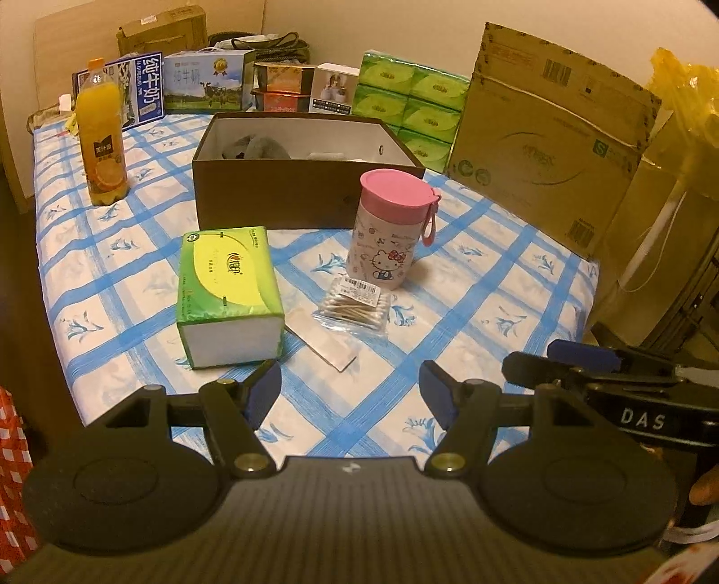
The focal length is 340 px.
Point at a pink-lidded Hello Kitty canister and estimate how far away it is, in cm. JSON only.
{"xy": [398, 205], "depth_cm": 35.7}
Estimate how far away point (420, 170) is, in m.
0.483
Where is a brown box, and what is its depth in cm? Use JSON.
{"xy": [298, 193], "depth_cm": 46.6}
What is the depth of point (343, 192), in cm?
47.9
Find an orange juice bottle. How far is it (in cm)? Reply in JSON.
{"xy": [98, 108], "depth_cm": 38.3}
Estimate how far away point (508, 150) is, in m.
0.626
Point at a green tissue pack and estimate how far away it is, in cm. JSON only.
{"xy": [230, 315], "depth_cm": 27.8}
